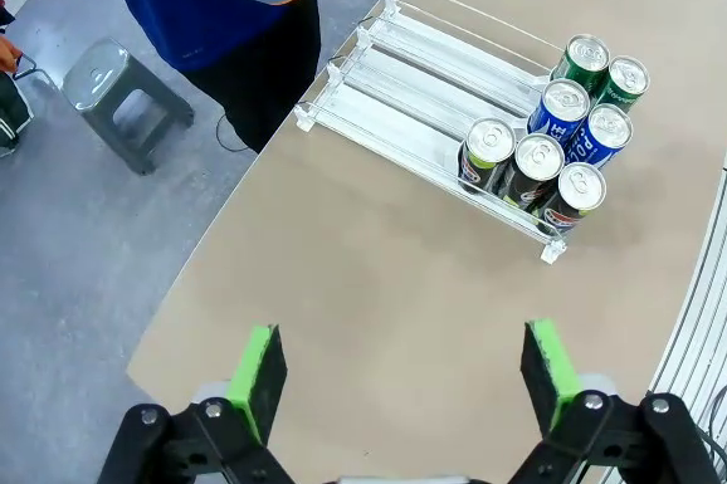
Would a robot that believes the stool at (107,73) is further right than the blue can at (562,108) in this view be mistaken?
yes
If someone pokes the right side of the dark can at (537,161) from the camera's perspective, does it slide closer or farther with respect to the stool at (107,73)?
closer
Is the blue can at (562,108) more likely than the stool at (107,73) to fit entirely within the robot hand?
yes
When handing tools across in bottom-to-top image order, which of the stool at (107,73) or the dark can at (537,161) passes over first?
the dark can
